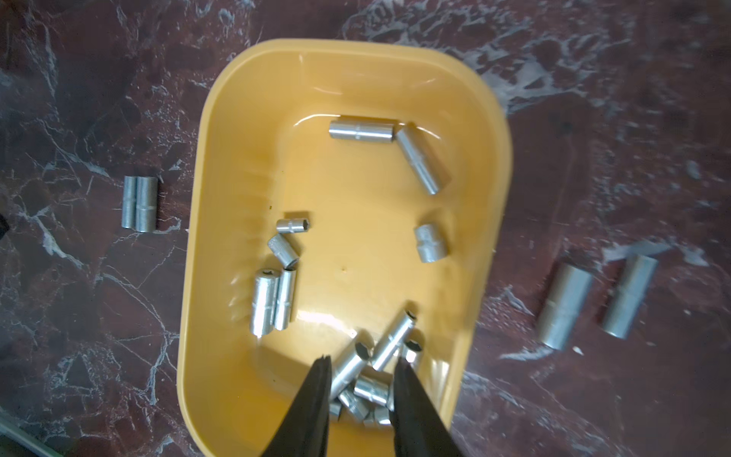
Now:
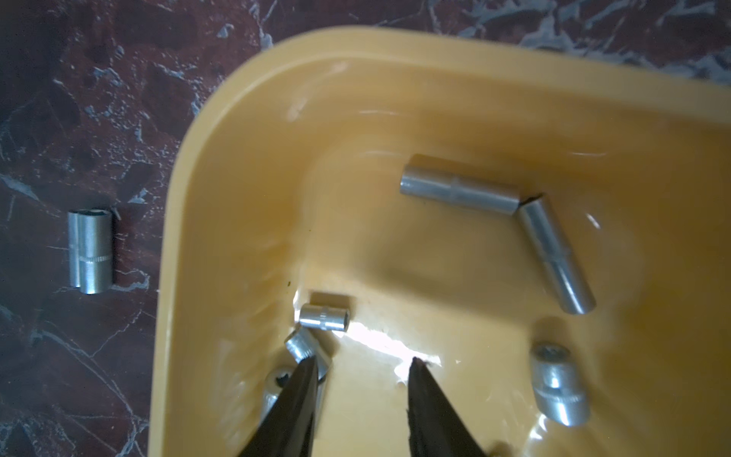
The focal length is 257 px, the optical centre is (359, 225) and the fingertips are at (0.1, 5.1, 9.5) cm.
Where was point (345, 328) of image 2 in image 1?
[305, 229]
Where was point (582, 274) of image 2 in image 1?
[432, 168]
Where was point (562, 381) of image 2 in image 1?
[427, 234]
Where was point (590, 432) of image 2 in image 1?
[447, 267]
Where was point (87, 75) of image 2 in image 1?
[147, 91]
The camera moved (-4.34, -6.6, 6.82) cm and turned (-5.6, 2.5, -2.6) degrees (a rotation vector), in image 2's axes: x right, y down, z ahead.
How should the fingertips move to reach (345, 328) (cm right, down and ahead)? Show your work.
Same point in image 1: (305, 229)
Lens distortion: small
Without the rotation = (305, 229) rotated by (5.6, -2.5, 2.6) degrees = (293, 201)
Disparity in y = 201 - 328 = -127 px
Pixels from centre = 201 - 225 = -24 px
Depth = (focal length * move down - pixels from centre * move ahead) / disparity = (257 * (-6.6) - (-24) * 6.82) / (-127) = (-1696.2 - (-163.68)) / (-127) = -1532.52 / (-127) = 12.1 cm
Right of the camera ~ -0.7 cm
Down from the camera ~ 4.5 cm
Offset = (right, down, depth) - fingertips = (-0.7, 4.5, 12.1) - (0.1, 5.1, 9.5) = (-0.8, -0.6, 2.6) cm
If I closed now, would that point be between the fingertips? no
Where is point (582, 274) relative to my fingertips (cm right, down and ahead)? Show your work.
Same point in image 1: (432, 168)
Lens distortion: small
Without the rotation = (432, 168) rotated by (5.6, -2.5, 2.6) degrees = (425, 145)
Disparity in x = 425 - 582 = -157 px
Pixels from centre = 425 - 359 = 66 px
Depth = (focal length * move right - pixels from centre * move ahead) / disparity = (257 * (-4.34) - 66 * 6.82) / (-157) = (-1115.38 - 450.12) / (-157) = -1565.5 / (-157) = 10.0 cm
Right of the camera = (x - centre x) * depth / focal length = (582 - 359) * 10.0 / 257 = 8.7 cm
Down from the camera = (y - centre y) * depth / focal length = (274 - 225) * 10.0 / 257 = 1.9 cm
Offset = (right, down, depth) - fingertips = (8.7, 1.9, 10.0) - (0.1, 5.1, 9.5) = (8.6, -3.2, 0.5) cm
If I closed now, would that point be between the fingertips? no
